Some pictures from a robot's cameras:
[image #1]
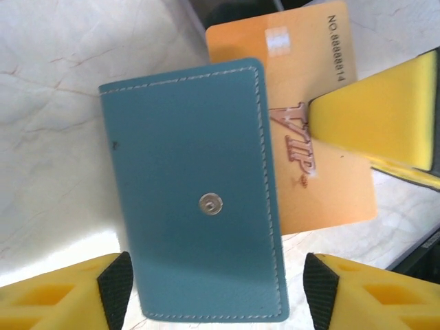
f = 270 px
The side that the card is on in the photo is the right.
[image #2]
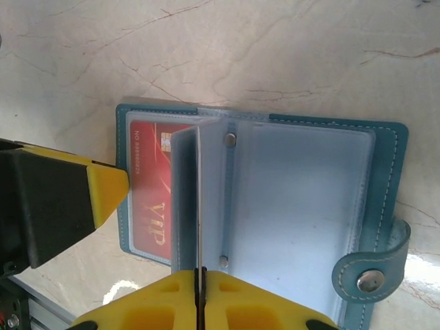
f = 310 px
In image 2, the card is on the left.
